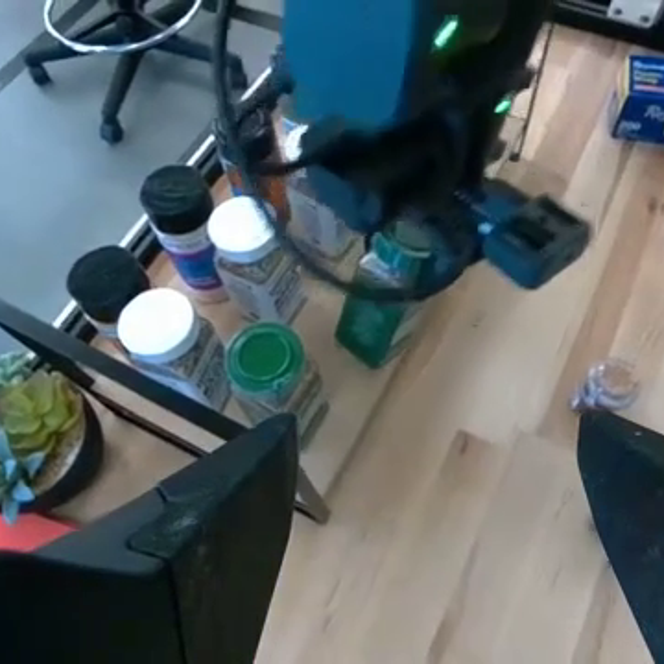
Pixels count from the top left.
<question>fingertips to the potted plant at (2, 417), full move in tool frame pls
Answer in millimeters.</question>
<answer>left 265 mm, then down 133 mm, then forward 261 mm</answer>
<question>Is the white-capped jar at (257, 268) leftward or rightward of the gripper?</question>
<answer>left</answer>
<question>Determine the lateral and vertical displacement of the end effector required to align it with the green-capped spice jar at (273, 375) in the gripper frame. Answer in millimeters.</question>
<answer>left 69 mm, then down 78 mm</answer>
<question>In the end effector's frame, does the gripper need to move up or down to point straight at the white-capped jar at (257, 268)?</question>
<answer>down</answer>
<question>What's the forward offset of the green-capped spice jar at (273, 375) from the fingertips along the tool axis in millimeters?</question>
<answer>208 mm</answer>
